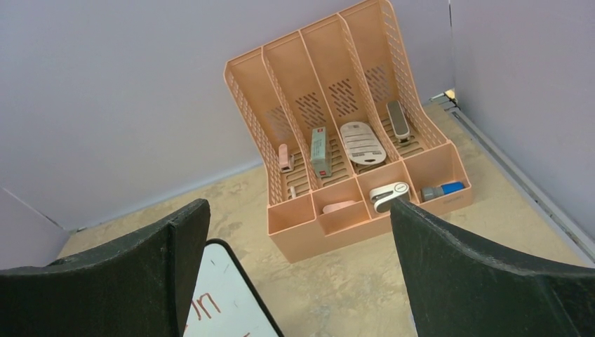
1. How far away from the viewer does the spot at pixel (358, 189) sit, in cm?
52.0 centimeters
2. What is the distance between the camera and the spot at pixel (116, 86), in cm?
66.1 centimeters
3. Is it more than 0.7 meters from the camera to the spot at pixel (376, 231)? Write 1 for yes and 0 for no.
0
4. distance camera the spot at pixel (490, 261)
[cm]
7.4 centimeters
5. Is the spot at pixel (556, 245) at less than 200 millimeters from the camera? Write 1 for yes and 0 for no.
0
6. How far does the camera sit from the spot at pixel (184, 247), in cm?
11.7 centimeters
